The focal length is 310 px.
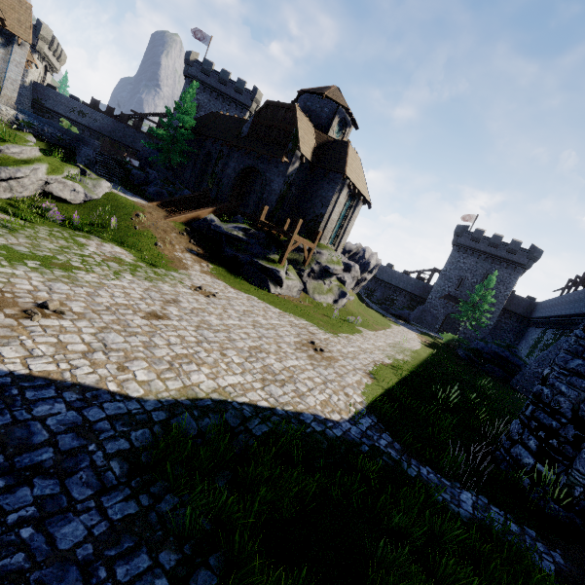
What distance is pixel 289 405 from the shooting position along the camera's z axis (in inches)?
296

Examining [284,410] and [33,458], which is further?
[284,410]

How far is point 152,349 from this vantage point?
7.02 meters

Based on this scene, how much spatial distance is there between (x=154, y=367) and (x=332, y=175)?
22711 millimetres

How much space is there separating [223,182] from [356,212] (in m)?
12.3

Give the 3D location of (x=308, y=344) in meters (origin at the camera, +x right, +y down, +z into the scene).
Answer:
(0.63, 2.08, 12.47)

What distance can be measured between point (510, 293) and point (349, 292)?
3205 cm

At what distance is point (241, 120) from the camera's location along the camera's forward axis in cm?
3261

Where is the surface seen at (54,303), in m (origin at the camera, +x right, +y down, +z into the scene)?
(-5.23, 0.24, 6.90)

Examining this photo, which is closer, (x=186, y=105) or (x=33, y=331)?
(x=33, y=331)

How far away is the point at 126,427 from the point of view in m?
4.82

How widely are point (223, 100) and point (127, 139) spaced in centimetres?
1594

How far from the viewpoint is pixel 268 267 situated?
1961 centimetres

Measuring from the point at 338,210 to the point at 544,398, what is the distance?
2006cm

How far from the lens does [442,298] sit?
161 feet

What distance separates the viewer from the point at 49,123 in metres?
27.9

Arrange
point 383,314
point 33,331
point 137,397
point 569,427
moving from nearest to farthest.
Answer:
1. point 137,397
2. point 33,331
3. point 569,427
4. point 383,314

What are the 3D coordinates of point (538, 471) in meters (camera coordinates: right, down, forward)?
(6.80, 4.95, 8.43)

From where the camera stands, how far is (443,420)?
36.1 ft

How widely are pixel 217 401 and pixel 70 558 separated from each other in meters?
3.41

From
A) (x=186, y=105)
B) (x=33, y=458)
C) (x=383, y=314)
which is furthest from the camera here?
(x=383, y=314)

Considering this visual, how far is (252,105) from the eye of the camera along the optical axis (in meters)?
48.7
